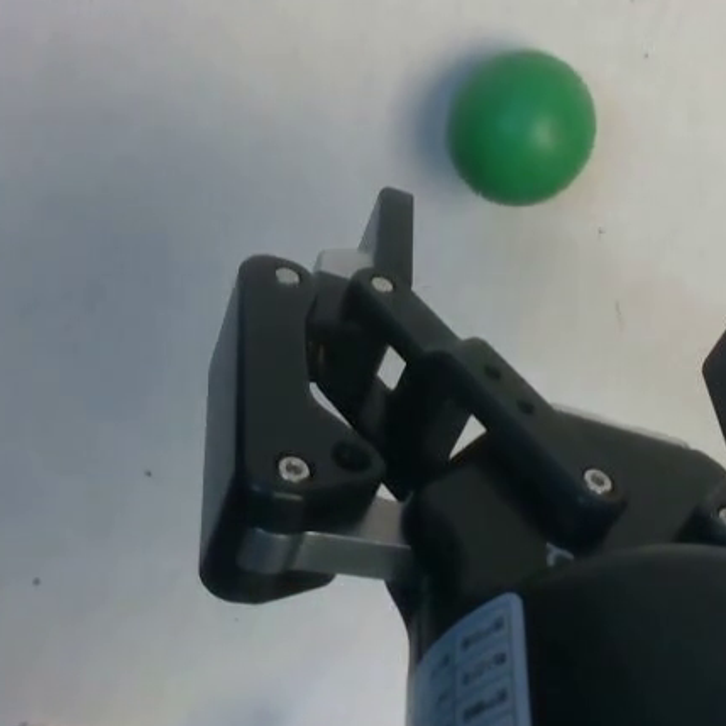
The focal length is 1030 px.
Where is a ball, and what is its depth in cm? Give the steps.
Position in the image: (523, 115)
Endpoints: (521, 51), (521, 203)
Span in the image = 203 − 51 = 152 px
Real span ≈ 4.2 cm
Distance from the camera = focal length × real span ÷ span in the image = 1030 × 4.2 ÷ 152 = 28.5 cm
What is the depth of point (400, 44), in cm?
31.3
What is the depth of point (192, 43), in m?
0.312
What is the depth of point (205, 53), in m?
0.314
